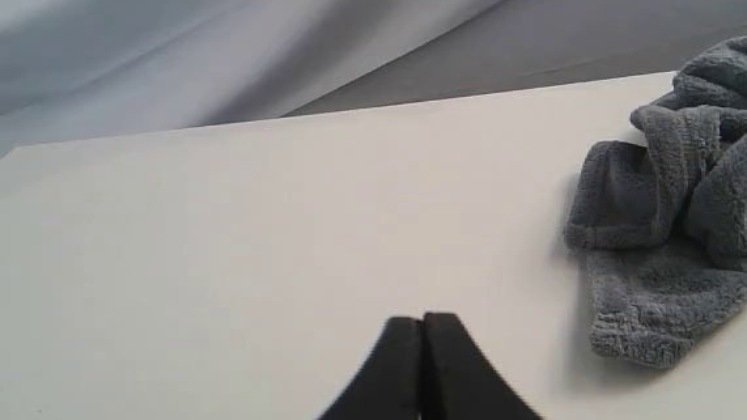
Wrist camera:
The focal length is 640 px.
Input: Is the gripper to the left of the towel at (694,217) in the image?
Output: Yes
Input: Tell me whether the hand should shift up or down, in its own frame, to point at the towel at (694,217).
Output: Down
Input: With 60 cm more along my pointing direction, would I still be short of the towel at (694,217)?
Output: No
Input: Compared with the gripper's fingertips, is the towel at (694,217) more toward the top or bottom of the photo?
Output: Top
